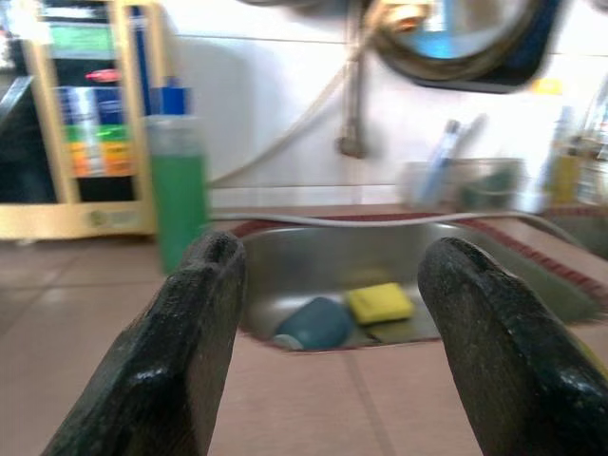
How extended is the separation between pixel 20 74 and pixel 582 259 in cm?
69.5

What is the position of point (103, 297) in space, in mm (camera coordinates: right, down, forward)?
(-199, 71, 375)

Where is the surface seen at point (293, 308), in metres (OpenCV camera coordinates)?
(-0.021, 0.133, 0.617)

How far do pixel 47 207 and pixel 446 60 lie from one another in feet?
1.91

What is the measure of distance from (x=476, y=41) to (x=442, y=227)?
29.0 centimetres

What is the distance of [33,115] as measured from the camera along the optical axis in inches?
16.20

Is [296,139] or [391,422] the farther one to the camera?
[296,139]

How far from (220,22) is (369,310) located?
1.640ft

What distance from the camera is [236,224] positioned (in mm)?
590

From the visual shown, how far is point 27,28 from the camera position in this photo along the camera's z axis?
1.266ft

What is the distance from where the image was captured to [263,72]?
607mm

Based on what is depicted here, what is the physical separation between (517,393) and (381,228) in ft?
1.89

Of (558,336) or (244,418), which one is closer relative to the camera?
(558,336)

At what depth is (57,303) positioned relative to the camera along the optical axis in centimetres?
36.4

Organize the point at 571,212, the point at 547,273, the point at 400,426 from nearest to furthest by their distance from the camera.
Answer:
the point at 400,426
the point at 547,273
the point at 571,212

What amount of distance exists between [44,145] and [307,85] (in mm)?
381

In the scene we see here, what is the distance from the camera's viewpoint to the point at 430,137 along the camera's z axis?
69.3 cm

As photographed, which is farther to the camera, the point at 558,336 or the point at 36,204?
the point at 36,204

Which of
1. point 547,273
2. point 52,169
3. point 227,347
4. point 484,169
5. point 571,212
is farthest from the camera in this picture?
point 571,212

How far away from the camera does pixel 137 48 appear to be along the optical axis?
408mm

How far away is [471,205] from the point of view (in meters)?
0.64

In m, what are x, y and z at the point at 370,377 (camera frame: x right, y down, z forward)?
(0.047, 0.111, 0.279)

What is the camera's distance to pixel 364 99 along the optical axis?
648 millimetres
